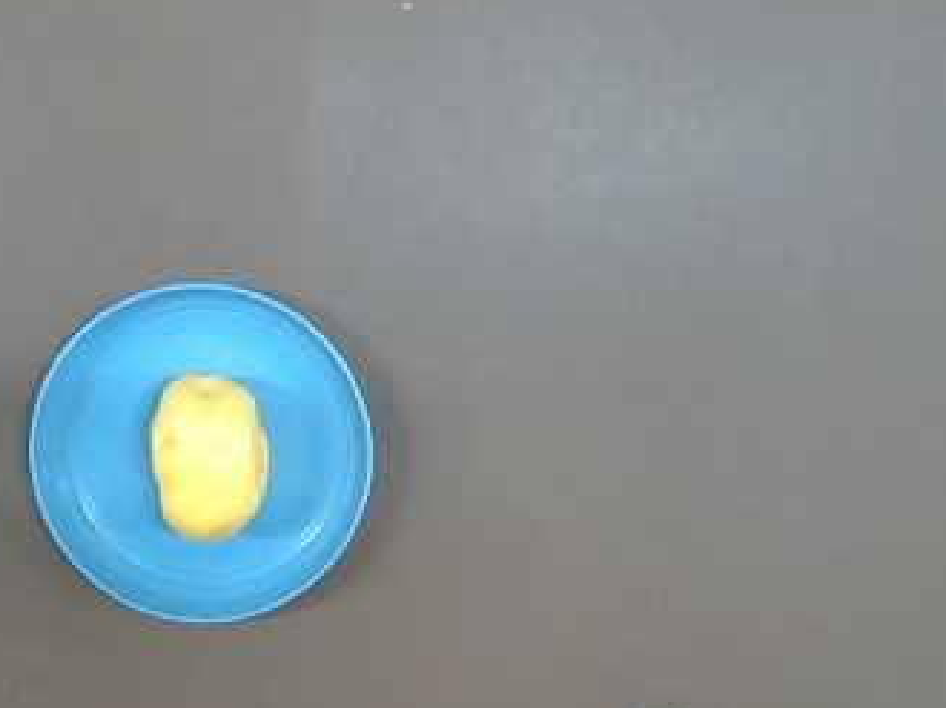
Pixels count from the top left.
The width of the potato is 6.3 centimetres.
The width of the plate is 20.2 centimetres.
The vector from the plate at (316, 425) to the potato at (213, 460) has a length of 7.1 centimetres.
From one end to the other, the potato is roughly 9.1 centimetres.
